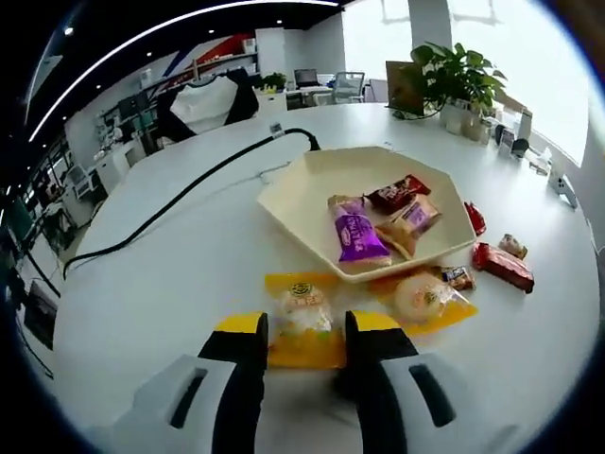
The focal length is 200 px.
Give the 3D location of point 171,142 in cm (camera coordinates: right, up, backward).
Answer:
(-58.8, 35.2, -65.2)

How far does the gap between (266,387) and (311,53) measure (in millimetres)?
5472

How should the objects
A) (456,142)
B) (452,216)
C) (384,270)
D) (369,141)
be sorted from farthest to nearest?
(456,142)
(369,141)
(452,216)
(384,270)

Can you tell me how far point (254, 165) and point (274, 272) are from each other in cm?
22.7

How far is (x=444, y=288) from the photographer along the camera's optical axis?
98 millimetres

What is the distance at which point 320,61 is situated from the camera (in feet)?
11.182

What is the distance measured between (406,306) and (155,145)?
4.027 meters

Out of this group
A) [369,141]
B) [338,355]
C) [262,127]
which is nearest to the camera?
[338,355]

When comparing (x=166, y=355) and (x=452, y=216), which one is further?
(x=452, y=216)

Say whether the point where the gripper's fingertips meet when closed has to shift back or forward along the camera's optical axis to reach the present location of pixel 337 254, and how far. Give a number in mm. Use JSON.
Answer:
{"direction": "forward", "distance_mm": 32}

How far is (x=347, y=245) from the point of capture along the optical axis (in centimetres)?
14.7

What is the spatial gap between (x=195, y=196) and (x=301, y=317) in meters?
0.248

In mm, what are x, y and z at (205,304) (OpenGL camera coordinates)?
(-81, -63, -133)

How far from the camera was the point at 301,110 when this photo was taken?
29.74 inches

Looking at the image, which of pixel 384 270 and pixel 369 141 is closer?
pixel 384 270

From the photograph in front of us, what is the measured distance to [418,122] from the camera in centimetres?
55.5

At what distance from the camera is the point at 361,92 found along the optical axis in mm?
2065

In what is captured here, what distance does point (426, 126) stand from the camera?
0.524m

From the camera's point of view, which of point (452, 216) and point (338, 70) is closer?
point (452, 216)

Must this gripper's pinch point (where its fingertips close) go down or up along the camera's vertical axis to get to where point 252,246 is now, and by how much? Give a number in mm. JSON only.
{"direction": "up", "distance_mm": 30}

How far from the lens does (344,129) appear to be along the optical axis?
458 mm

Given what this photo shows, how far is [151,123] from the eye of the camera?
2.346 m

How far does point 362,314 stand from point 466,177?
0.315 meters

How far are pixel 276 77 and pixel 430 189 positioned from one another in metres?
2.978

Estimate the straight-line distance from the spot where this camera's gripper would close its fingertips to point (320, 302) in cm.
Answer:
1.6

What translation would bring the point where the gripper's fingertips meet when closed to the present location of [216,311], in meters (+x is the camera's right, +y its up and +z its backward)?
(-0.067, -0.015, -0.004)

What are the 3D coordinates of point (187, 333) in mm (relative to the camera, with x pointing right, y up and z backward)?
(-91, -82, -112)
